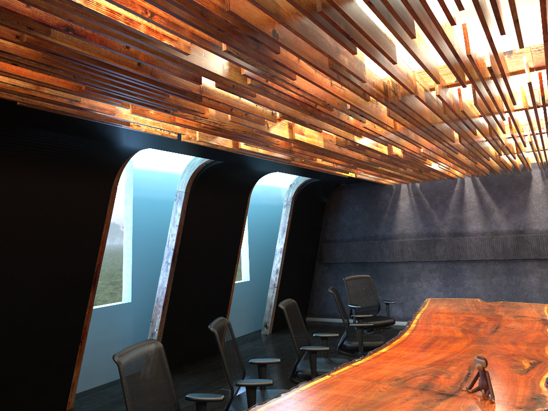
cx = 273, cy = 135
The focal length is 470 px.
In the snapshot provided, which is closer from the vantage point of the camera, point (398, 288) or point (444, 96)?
point (444, 96)

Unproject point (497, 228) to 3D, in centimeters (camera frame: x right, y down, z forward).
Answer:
(439, 183, 922)

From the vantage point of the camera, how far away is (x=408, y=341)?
478 cm

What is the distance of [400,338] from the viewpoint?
4.92 metres

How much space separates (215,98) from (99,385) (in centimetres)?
535

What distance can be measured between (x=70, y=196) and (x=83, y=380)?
2.87m

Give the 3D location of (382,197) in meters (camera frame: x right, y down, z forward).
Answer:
(2.42, 1.39, 10.50)

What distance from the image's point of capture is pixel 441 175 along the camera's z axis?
9.39 m

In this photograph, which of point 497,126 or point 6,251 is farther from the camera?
point 497,126

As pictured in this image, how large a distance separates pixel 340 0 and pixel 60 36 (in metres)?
1.41

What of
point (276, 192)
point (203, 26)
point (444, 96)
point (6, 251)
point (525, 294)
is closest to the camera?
point (203, 26)

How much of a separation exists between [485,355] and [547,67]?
8.41 feet

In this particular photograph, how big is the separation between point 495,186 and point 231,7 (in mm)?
8716

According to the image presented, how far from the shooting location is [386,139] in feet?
17.4

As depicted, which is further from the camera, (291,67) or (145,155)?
(145,155)

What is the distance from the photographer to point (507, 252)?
9.05 metres

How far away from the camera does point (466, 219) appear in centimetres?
953

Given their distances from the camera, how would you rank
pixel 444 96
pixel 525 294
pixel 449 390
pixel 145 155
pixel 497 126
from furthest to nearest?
pixel 525 294, pixel 145 155, pixel 497 126, pixel 444 96, pixel 449 390

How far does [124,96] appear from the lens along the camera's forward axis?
3.25 metres

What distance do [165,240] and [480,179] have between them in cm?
629

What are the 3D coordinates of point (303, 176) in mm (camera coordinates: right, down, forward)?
(569, 800, 8986)

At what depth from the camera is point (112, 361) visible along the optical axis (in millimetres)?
6869

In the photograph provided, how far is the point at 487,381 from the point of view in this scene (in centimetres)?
311
